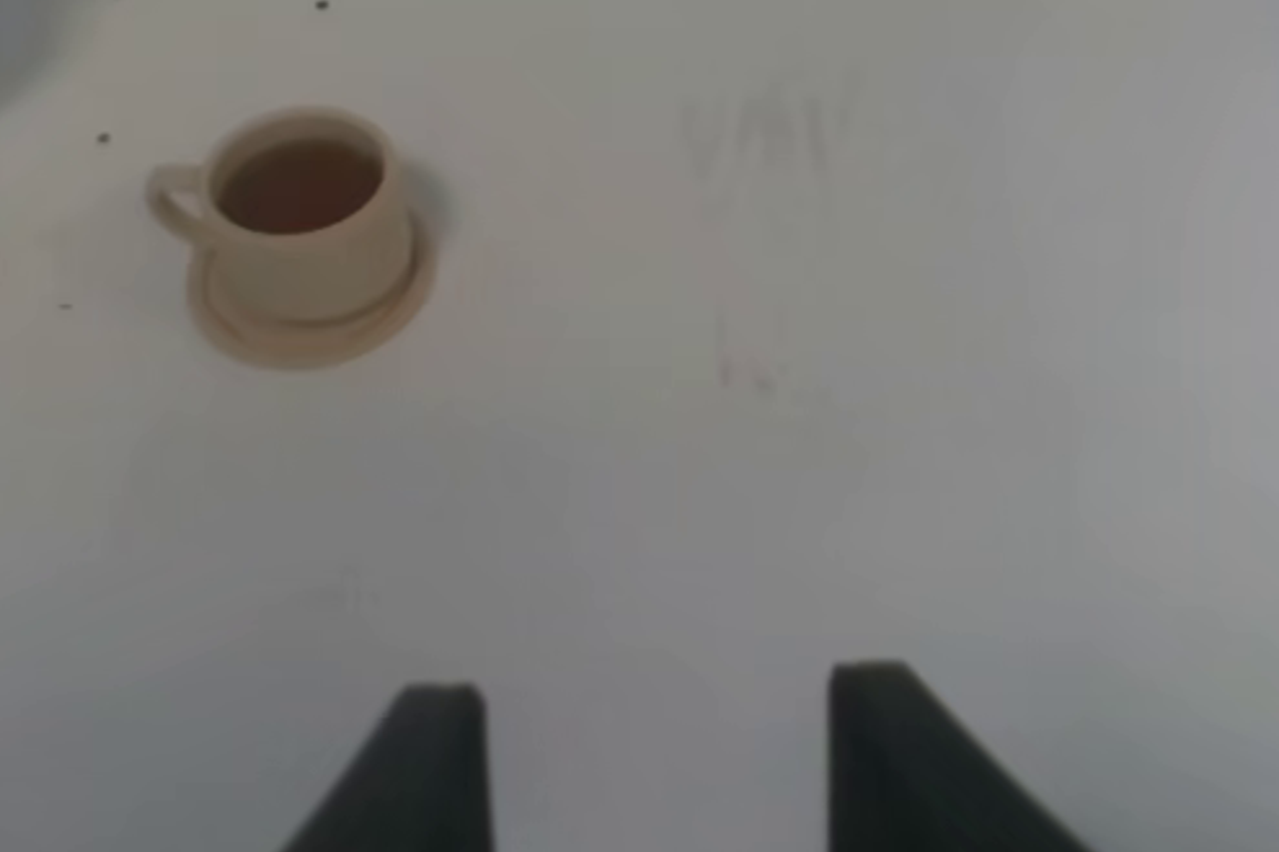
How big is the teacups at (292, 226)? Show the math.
Real size ~ 7.4 cm
Endpoints: (249, 125), (349, 355)
Apparent size = sqrt((349 - 249)**2 + (355 - 125)**2) = 251 px
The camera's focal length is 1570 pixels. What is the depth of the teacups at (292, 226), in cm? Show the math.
Depth = focal length * real size / apparent size = 1570 * 7.4 / 251 = 46.3 cm
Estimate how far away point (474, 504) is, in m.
0.434
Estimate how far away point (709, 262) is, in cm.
48.6
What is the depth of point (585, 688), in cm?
39.8
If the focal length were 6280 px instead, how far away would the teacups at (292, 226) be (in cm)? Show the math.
Depth = focal length * real size / apparent size = 6280 * 7.4 / 251 = 185.1 cm
